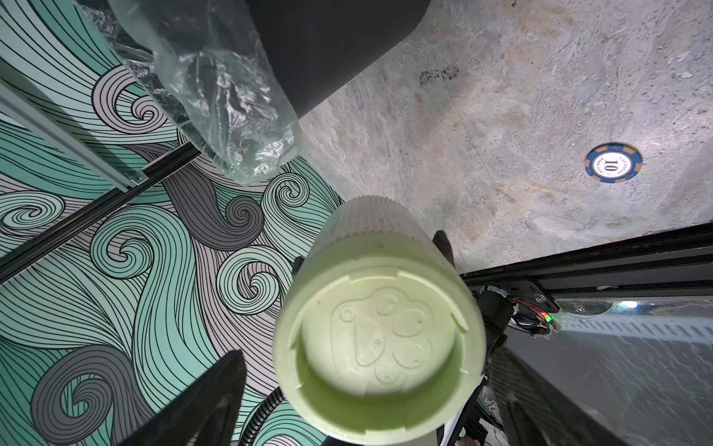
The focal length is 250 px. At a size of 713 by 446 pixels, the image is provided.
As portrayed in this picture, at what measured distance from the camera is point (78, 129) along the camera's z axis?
1.625 ft

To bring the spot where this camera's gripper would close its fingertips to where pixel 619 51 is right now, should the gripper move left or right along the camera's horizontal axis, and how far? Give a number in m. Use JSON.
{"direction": "right", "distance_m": 0.198}

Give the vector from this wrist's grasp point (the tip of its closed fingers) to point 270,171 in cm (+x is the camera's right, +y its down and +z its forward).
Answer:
(-6.6, -8.3, 8.1)

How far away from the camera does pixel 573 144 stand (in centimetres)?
25.2

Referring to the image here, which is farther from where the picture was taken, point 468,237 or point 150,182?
point 150,182

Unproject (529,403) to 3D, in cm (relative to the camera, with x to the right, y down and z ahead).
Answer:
(4.9, 5.1, 7.4)

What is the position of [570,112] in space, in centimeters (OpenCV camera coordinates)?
(19.7, -9.5, 23.7)

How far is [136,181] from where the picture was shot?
656 mm

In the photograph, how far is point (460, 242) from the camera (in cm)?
46.9

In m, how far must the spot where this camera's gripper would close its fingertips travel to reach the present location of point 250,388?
0.696

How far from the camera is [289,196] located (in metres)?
0.775

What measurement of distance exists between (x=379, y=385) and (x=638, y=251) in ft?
1.128

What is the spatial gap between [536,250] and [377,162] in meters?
0.299

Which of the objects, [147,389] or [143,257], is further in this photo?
[143,257]

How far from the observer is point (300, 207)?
77.6 cm

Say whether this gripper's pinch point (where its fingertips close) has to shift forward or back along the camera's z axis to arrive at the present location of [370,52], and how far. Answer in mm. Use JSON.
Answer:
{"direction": "forward", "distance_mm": 127}

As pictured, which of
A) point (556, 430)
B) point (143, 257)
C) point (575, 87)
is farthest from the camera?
point (143, 257)

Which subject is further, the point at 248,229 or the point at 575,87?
the point at 248,229

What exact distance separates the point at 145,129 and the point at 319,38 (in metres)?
0.662

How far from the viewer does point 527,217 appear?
0.340 metres

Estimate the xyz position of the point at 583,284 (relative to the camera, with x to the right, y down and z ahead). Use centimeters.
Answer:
(30.0, 8.2, 34.2)

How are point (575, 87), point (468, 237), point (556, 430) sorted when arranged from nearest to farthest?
point (556, 430)
point (575, 87)
point (468, 237)

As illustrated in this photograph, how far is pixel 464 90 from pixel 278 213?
0.606 m

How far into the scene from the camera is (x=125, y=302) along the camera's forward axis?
0.599 metres

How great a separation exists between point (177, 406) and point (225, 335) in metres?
0.685

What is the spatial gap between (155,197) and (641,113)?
91.7 centimetres

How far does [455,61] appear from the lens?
0.280 meters
